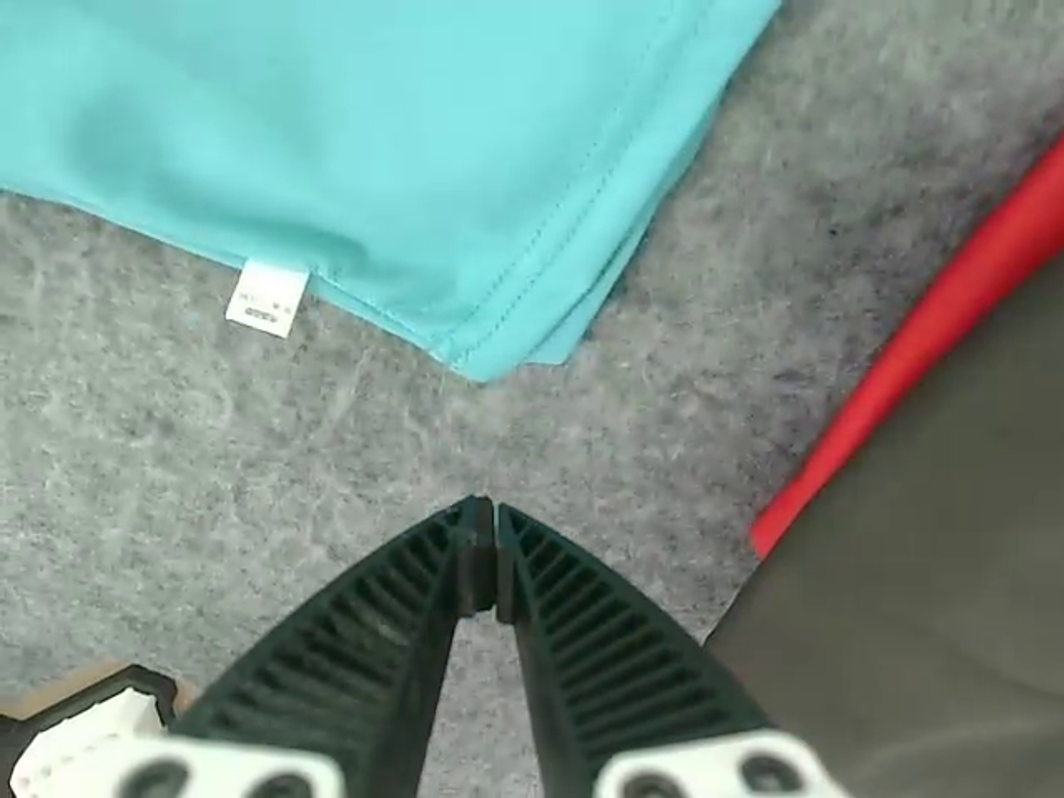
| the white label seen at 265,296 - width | 0.016 metres |
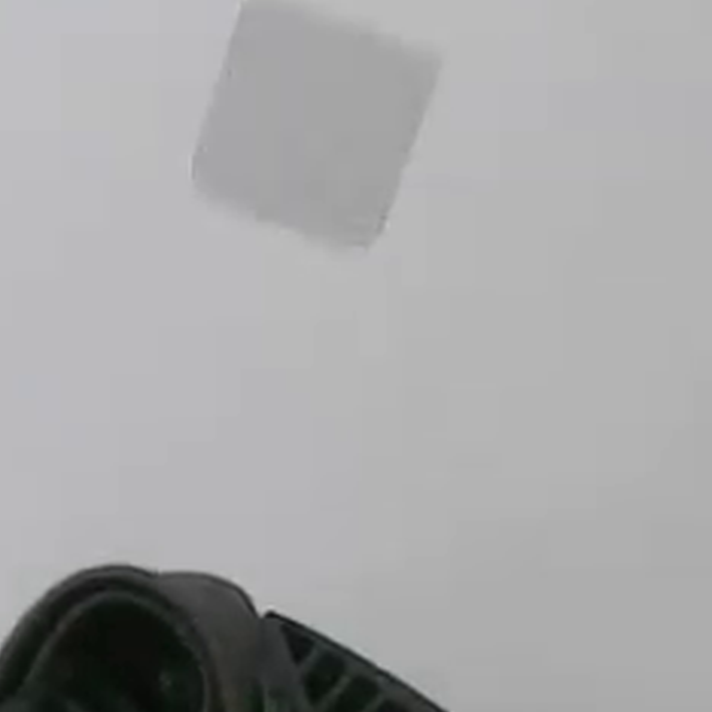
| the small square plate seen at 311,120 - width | 0.058 metres |
